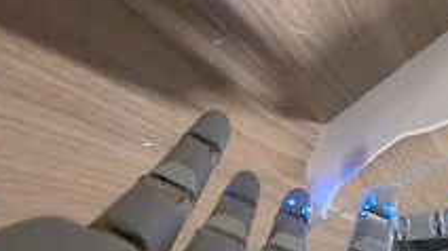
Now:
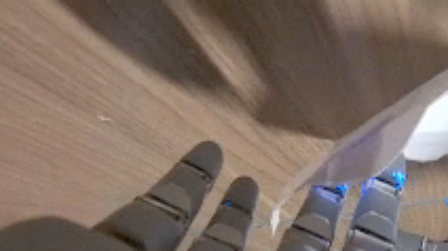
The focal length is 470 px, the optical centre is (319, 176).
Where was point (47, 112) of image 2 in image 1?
[97, 152]
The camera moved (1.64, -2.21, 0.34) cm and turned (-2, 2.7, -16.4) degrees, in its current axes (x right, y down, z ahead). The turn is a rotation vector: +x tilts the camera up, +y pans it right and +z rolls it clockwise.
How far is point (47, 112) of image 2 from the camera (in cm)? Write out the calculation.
Same point in image 1: (97, 152)
Lens distortion: small, but non-square pixels can throw off triangulation
Depth ≈ 21.4 cm
